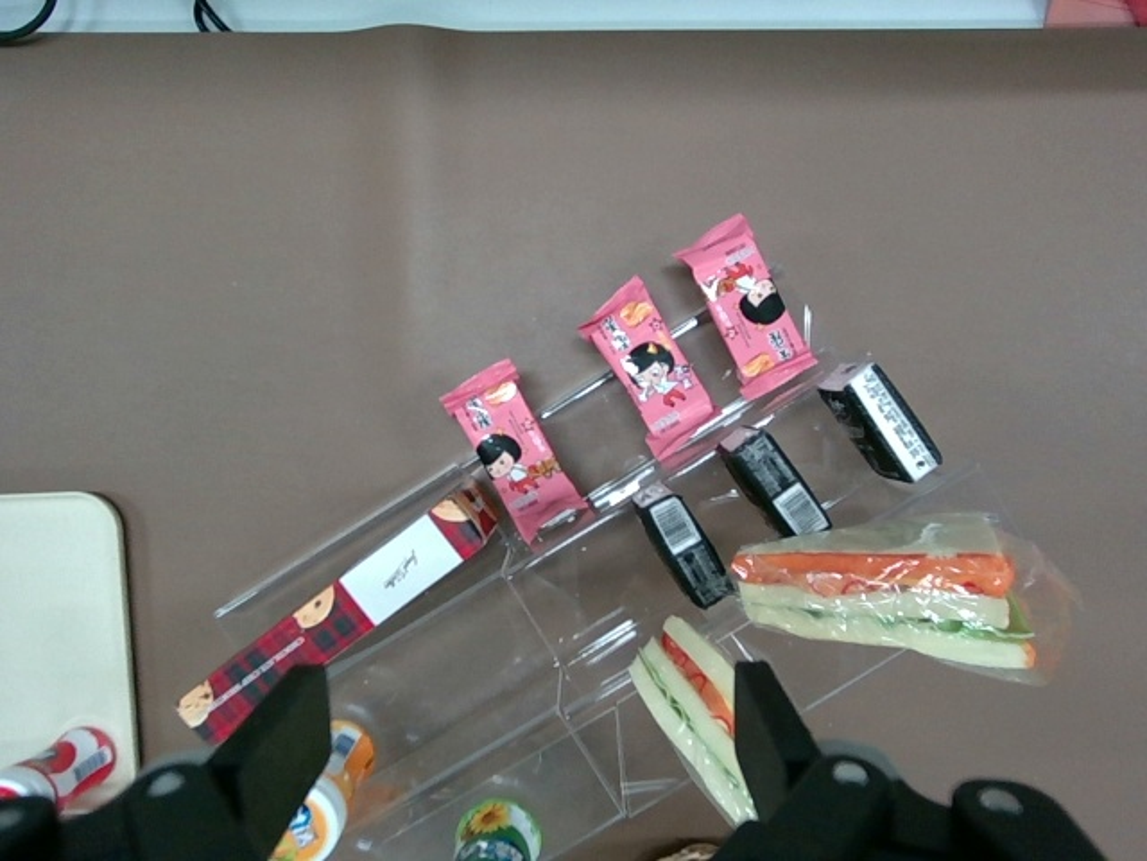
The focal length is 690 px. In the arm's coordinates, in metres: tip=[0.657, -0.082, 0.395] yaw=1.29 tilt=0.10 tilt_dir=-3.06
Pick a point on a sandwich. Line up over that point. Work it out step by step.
Sandwich: at (922, 583)
Spot straight below the gripper: (590, 478)
Gap right in the image ≈ 0.164 m
Gap up in the image ≈ -0.029 m
Image right, in the arm's axes = (cos(yaw), sin(yaw)) = (cos(1.29), sin(1.29)) = (0.277, 0.961)
Image up, in the arm's axes = (-sin(yaw), cos(yaw)) = (-0.961, 0.277)
Move = gap right × image right + gap up × image up = 0.164 × (0.277, 0.961) + (-0.029) × (-0.961, 0.277) = (0.073, 0.150) m
Goal = tip + move = (0.657, -0.082) + (0.073, 0.150) = (0.730, 0.068) m
Distance to move = √(0.073² + 0.150²) = 0.167 m
Lined up already (within 0.02 m)? 0.167 ≥ 0.02, so no
